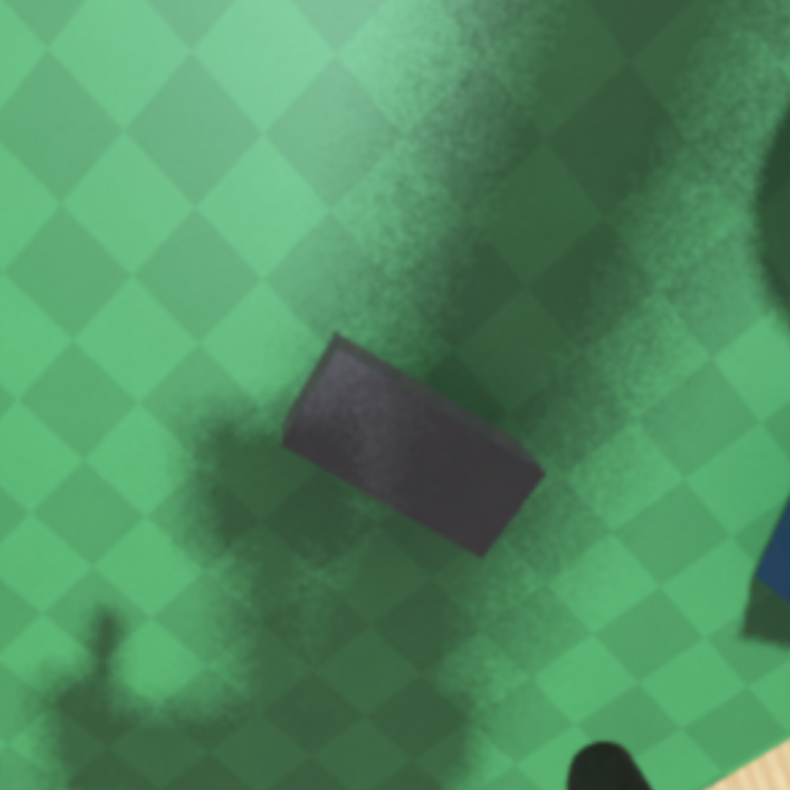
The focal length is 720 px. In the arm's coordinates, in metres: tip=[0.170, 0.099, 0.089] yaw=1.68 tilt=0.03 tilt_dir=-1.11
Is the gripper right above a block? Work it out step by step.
Block: pixel (408, 446)
Going straight down, the gripper lands at: (301, 504)
Error right in the image ≈ 0.026 m
Error up in the image ≈ 0.029 m
Image right, in the arm's axes = (cos(yaw), sin(yaw)) = (cos(1.68), sin(1.68)) = (-0.109, 0.994)
Image up, in the arm's axes = (-sin(yaw), cos(yaw)) = (-0.994, -0.109)
Move = error right × image right + error up × image up = 0.026 × (-0.109, 0.994) + 0.029 × (-0.994, -0.109) = (-0.032, 0.023) m
Target = tip + move = (0.170, 0.099) + (-0.032, 0.023) = (0.138, 0.122) m
Distance to move = √((-0.032)² + 0.023²) = 0.039 m
Lined up (within 0.02 m)? 0.039 ≥ 0.02, so no
